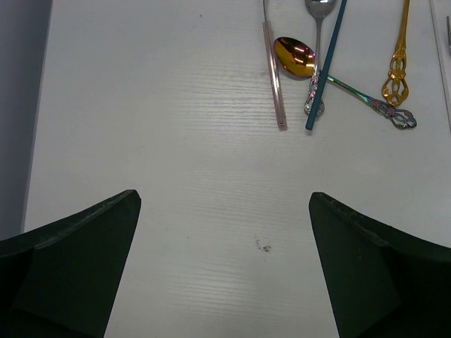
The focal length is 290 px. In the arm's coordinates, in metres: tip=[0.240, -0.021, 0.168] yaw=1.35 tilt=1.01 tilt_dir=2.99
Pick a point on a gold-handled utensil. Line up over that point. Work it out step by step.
Gold-handled utensil: pixel (399, 56)
Going straight down, the gripper lands at: (246, 199)
Offset right in the picture ≈ 0.157 m
Offset up in the picture ≈ 0.145 m
Picture right, in the arm's axes = (cos(yaw), sin(yaw)) = (cos(1.35), sin(1.35)) = (0.219, 0.976)
Picture up, in the arm's axes = (-sin(yaw), cos(yaw)) = (-0.976, 0.219)
Move = offset right × picture right + offset up × picture up = 0.157 × (0.219, 0.976) + 0.145 × (-0.976, 0.219) = (-0.107, 0.185) m
Goal = tip + move = (0.240, -0.021) + (-0.107, 0.185) = (0.133, 0.164) m
Length of the move = √((-0.107)² + 0.185²) = 0.214 m
Lined up before moving (within 0.02 m)? 0.214 ≥ 0.02, so no
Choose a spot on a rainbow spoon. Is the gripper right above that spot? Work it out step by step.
Rainbow spoon: pixel (297, 56)
Going straight down, the gripper lands at: (246, 199)
Offset right in the picture ≈ 0.053 m
Offset up in the picture ≈ 0.142 m
Picture right, in the arm's axes = (cos(yaw), sin(yaw)) = (cos(1.35), sin(1.35)) = (0.219, 0.976)
Picture up, in the arm's axes = (-sin(yaw), cos(yaw)) = (-0.976, 0.219)
Move = offset right × picture right + offset up × picture up = 0.053 × (0.219, 0.976) + 0.142 × (-0.976, 0.219) = (-0.127, 0.083) m
Goal = tip + move = (0.240, -0.021) + (-0.127, 0.083) = (0.113, 0.062) m
Length of the move = √((-0.127)² + 0.083²) = 0.152 m
Lined up (within 0.02 m)? 0.152 ≥ 0.02, so no
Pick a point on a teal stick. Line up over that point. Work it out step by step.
Teal stick: pixel (328, 56)
Going straight down, the gripper lands at: (246, 199)
Offset right in the picture ≈ 0.087 m
Offset up in the picture ≈ 0.147 m
Picture right, in the arm's axes = (cos(yaw), sin(yaw)) = (cos(1.35), sin(1.35)) = (0.219, 0.976)
Picture up, in the arm's axes = (-sin(yaw), cos(yaw)) = (-0.976, 0.219)
Move = offset right × picture right + offset up × picture up = 0.087 × (0.219, 0.976) + 0.147 × (-0.976, 0.219) = (-0.124, 0.117) m
Goal = tip + move = (0.240, -0.021) + (-0.124, 0.117) = (0.116, 0.096) m
Length of the move = √((-0.124)² + 0.117²) = 0.170 m
Lined up before moving (within 0.02 m)? 0.170 ≥ 0.02, so no
